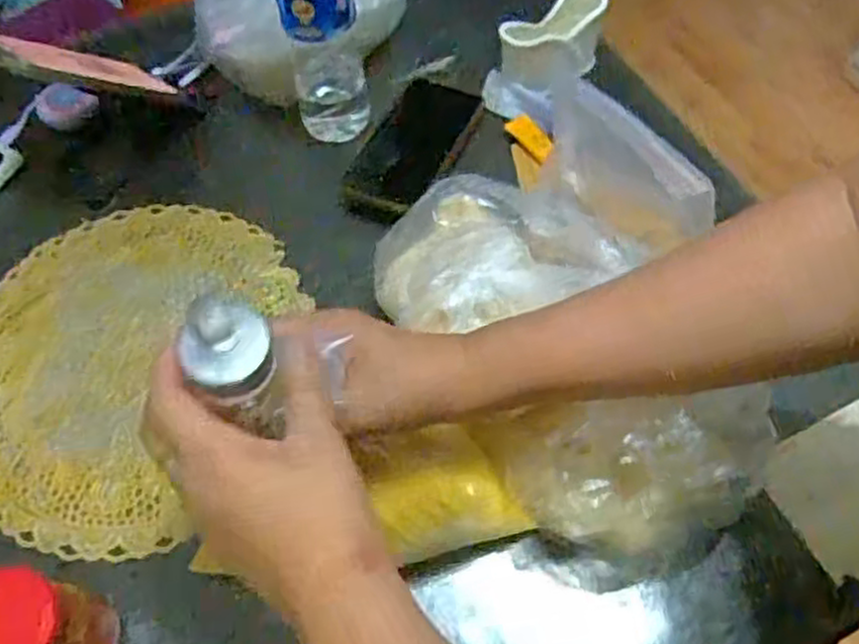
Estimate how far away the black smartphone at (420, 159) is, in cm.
68.8
